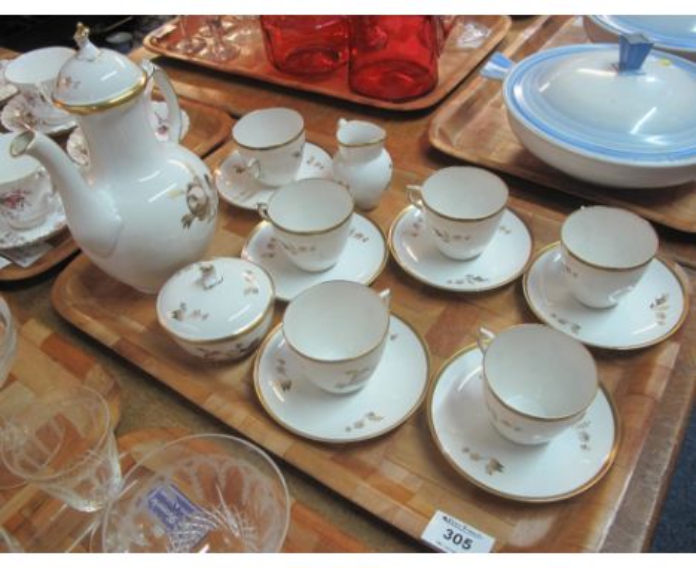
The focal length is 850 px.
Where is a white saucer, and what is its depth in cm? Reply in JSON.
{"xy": [510, 457], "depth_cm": 59.1}
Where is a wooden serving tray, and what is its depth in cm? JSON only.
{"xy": [405, 451], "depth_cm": 61.3}
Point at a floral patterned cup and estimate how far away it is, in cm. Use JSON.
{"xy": [536, 381], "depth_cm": 62.5}
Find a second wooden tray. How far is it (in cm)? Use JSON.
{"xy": [338, 79], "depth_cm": 98.2}
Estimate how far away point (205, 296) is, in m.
0.656
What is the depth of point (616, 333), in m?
0.656
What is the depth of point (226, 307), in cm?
65.3
